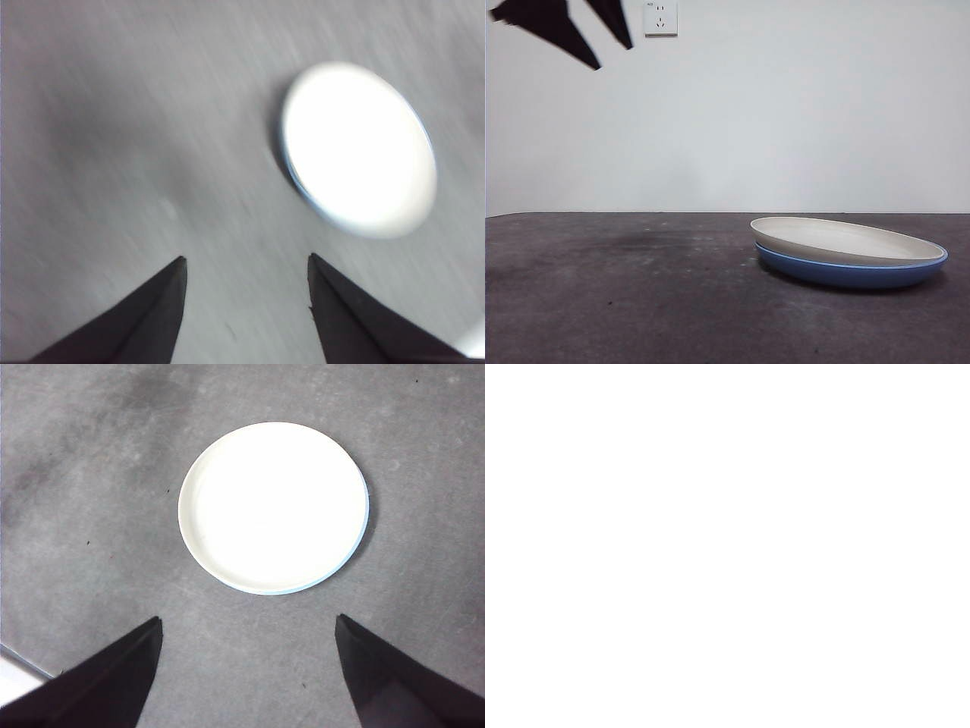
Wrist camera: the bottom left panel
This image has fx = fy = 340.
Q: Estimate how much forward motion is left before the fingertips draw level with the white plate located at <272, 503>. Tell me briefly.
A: 28.3 centimeters or so.
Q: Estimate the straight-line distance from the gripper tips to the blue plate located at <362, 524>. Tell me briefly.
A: 25.5 centimeters away.
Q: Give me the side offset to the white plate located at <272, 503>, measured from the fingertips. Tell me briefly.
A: Roughly 2.8 centimeters right.
